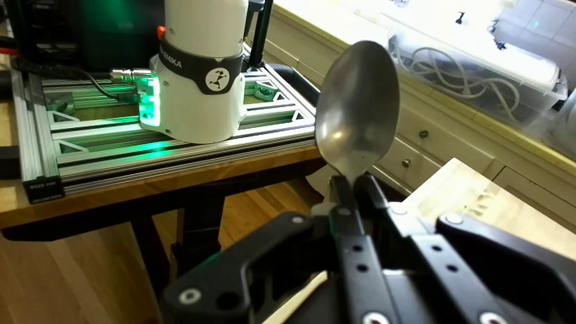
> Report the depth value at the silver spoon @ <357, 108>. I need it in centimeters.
16.6
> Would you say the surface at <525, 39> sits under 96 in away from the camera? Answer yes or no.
Yes
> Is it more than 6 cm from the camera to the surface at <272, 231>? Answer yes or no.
Yes
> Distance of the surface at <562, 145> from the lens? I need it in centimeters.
94.4
